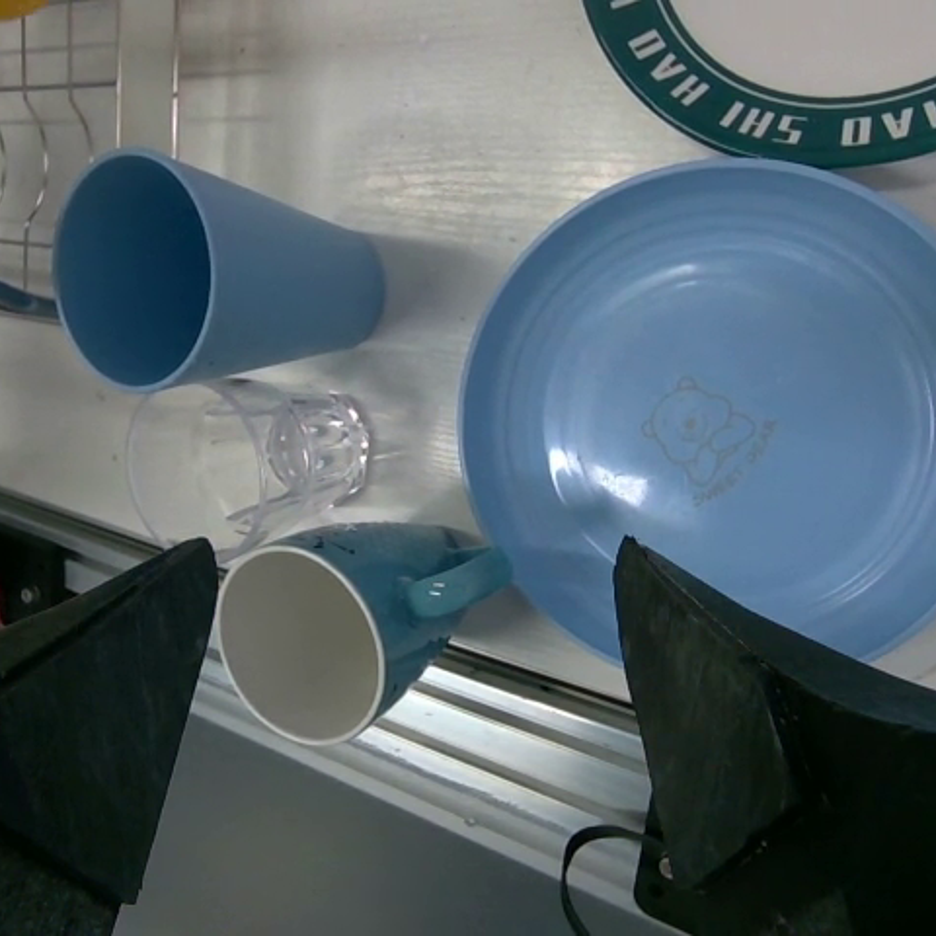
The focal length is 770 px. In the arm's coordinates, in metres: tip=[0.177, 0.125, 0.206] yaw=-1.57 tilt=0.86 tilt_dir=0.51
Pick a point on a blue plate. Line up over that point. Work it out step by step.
Blue plate: at (741, 369)
Going straight down, the gripper lands at: (666, 445)
Offset right in the picture: about 0.028 m
Offset up in the picture: about 0.031 m
Picture right, in the arm's axes = (cos(yaw), sin(yaw)) = (cos(-1.57), sin(-1.57)) = (0.001, -1.000)
Picture up, in the arm's axes = (-sin(yaw), cos(yaw)) = (1.000, 0.001)
Move = offset right * picture right + offset up * picture up = 0.028 * (0.001, -1.000) + 0.031 * (1.000, 0.001) = (0.031, -0.028) m
New position = tip + move = (0.177, 0.125) + (0.031, -0.028) = (0.208, 0.097) m
Length of the move = sqrt(0.031^2 + (-0.028)^2) = 0.042 m
Already lined up (within 0.02 m)? 0.042 >= 0.02, so no
